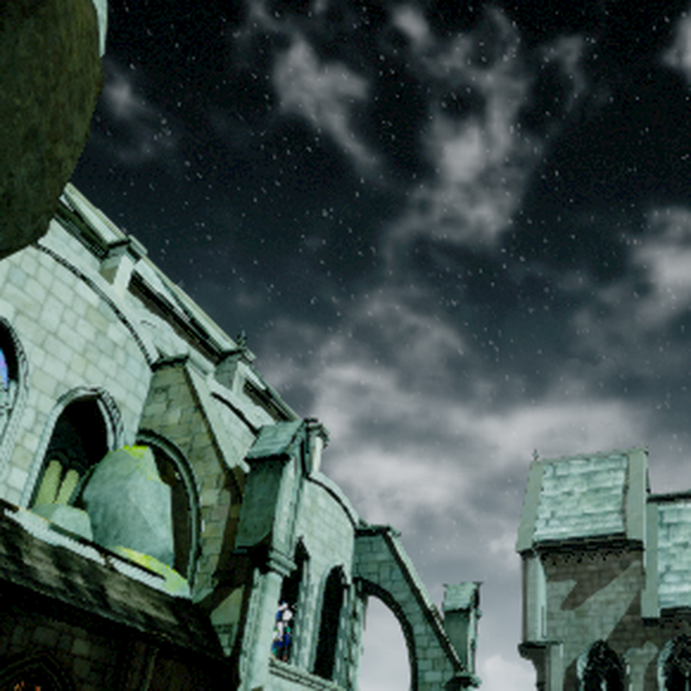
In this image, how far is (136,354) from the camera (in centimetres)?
2130

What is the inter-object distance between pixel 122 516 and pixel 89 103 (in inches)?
366

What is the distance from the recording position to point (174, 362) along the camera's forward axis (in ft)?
70.3

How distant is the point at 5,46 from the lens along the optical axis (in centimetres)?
979

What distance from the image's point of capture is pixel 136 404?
20860 millimetres

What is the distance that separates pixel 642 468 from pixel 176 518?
22.0 m

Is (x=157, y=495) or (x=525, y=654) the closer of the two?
(x=157, y=495)

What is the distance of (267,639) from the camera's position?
15.6 m

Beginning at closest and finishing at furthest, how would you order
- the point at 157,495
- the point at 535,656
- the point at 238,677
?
the point at 238,677
the point at 157,495
the point at 535,656

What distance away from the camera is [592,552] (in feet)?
98.2

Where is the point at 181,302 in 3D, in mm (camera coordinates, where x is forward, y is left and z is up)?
(33149, 6332, 1458)

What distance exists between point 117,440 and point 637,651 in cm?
2030

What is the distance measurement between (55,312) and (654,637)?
2301 centimetres

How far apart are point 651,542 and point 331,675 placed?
1447 centimetres

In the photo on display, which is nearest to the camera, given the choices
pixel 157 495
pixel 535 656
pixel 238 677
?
pixel 238 677

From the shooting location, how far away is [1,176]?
10196 millimetres

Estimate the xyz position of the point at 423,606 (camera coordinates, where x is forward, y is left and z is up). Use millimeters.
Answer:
(26366, -2781, -9438)

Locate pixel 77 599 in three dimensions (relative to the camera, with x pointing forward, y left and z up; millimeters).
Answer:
(12861, 4314, -4206)

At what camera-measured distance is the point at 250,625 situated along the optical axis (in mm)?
15521

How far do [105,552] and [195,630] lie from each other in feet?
7.85

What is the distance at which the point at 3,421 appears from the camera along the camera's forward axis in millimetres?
17570
